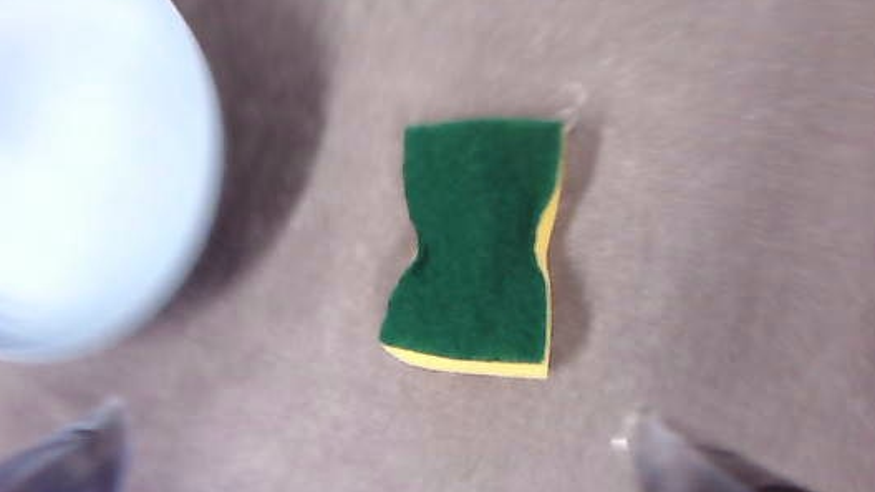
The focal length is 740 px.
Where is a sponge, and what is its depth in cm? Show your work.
Position in the image: (478, 246)
Opposite edges: (463, 372), (481, 118)
Size in the image = sqrt((481 - 463)^2 + (372 - 118)^2) = 255 px
True size ≈ 10.4 cm
Depth = focal length * true size / size in the image = 740 * 10.4 / 255 = 30.2 cm
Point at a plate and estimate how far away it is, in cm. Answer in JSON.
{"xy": [22, 135], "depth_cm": 42.6}
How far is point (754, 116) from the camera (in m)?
0.301
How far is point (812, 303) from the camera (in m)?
0.278
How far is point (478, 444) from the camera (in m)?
0.310
